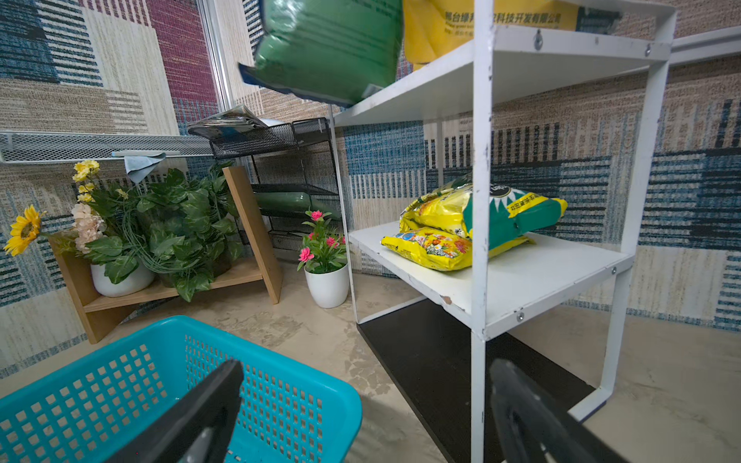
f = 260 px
If you kept only the pixel columns with index below width / 2, would the part of the blue basket seen at (73, 417) still be visible? yes
If someone accidentally deleted half the image and the part of the blue basket seen at (73, 417) vanished, which half went, left or right? left
